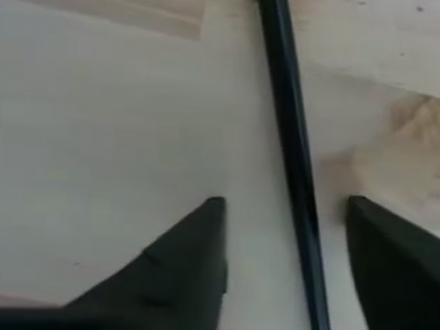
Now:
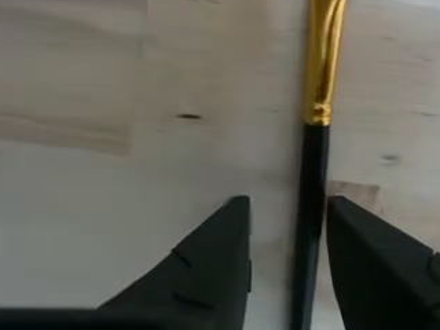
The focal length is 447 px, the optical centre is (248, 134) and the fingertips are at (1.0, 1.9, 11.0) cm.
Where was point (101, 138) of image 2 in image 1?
[169, 19]
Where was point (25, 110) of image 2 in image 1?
out of view
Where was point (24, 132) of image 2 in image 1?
[90, 6]
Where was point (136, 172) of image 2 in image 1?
[204, 61]
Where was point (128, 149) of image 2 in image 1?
[198, 34]
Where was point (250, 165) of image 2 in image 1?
[329, 64]
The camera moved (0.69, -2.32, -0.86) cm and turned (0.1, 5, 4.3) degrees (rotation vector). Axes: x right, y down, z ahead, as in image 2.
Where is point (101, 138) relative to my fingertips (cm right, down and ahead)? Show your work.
In image 1: (169, 19)
Lens distortion: small
With the camera's turn undone = (169, 19) rotated by (-0.1, -5, -4.3) degrees = (119, 25)
Parallax in y = 25 - 138 = -113 px
Pixels from centre = 25 - 134 = -109 px
Depth = (focal length × move down - pixels from centre × move ahead) / parallax = (447 × (-2.32) - (-109) × (-0.86)) / (-113) = (-1037.04 - 93.74) / (-113) = -1130.78 / (-113) = 10.0 cm
Right of the camera = (x - centre x) × depth / focal length = (101 - 248) × 10.0 / 447 = -3.3 cm
Down from the camera = (y - centre y) × depth / focal length = (138 - 134) × 10.0 / 447 = 0.1 cm
Offset = (right, down, depth) - fingertips = (-3.3, 0.1, 10.0) - (1.0, 1.9, 11.0) = (-4.3, -1.8, -1.0) cm
Is that point where the fingertips would close? no
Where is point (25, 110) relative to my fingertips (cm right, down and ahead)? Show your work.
In image 1: out of view, so can't triangulate
Depth by eye ≈ 9.6 cm
Right of the camera = (x - centre x) × depth / focal length = (25 - 248) × 9.6 / 447 = -4.8 cm
Down from the camera = (y - centre y) × depth / focal length = (110 - 134) × 9.6 / 447 = -0.5 cm
Offset = (right, down, depth) - fingertips = (-4.8, -0.5, 9.6) - (1.0, 1.9, 11.0) = (-5.8, -2.4, -1.4) cm
Is that point where the fingertips would close? no
